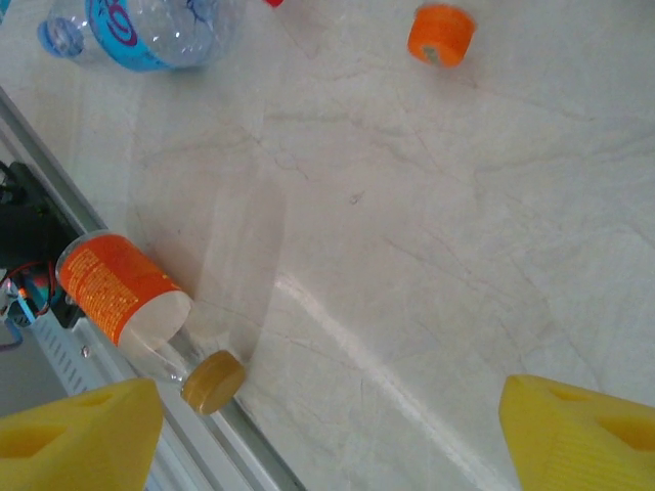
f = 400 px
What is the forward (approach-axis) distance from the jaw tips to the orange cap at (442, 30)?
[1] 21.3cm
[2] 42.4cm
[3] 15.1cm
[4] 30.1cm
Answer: 3
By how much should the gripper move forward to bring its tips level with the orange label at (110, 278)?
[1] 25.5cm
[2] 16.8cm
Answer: 2
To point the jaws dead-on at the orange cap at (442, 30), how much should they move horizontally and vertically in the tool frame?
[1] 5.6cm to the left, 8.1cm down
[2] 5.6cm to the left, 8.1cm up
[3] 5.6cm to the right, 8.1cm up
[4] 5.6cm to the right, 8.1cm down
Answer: 3
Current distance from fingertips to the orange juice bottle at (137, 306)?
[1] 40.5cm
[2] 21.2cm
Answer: 2
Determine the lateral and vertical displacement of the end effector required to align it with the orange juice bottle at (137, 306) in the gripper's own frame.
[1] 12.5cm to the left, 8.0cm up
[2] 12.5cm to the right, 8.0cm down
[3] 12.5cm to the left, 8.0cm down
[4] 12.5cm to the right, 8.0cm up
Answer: 3
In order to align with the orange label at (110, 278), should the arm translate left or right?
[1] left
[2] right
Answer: 1
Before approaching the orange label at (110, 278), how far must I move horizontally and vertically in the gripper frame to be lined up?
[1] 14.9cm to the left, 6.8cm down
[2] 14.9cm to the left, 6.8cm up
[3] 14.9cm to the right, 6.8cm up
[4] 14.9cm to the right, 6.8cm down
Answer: 1
